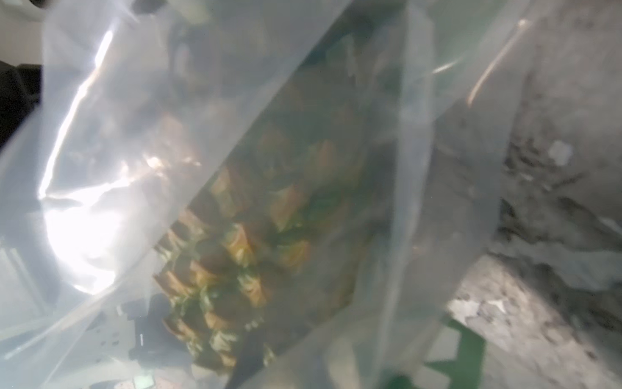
how far the spot at 540,98 from the spot at 567,249
In mm, please. A rough figure will do. Digits only. 36
How far from the camera would you say the spot at 540,98 is? In mm, please. A rough figure will do. Digits only. 78
Estimate the camera's range to the spot at 526,231. In mm, please. A rough figure will do. Digits only. 86
